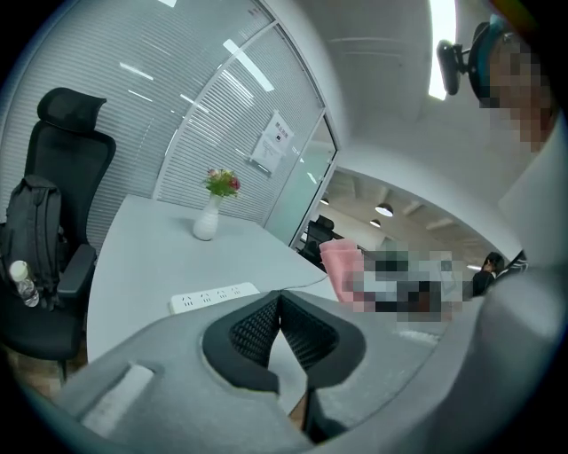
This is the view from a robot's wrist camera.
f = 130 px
Operator: distance camera the point at [374, 176]
Roughly is fine.
Robot: 2.0 metres
Operator: How far away from the viewer does the point at [368, 145] sit? Roughly is fine.
Robot: 2.1 metres
Operator: What's the z-distance of the point at [329, 237] from the camera? Roughly is fine.
Robot: 2.1 metres
Operator: How much distance separates the camera from the point at [309, 209]? Roughly is fine.
Robot: 2.3 metres
Operator: is the point at [220, 221] further away than 1 metre from cam
Write 1 for yes and 0 for no.
Robot: 0
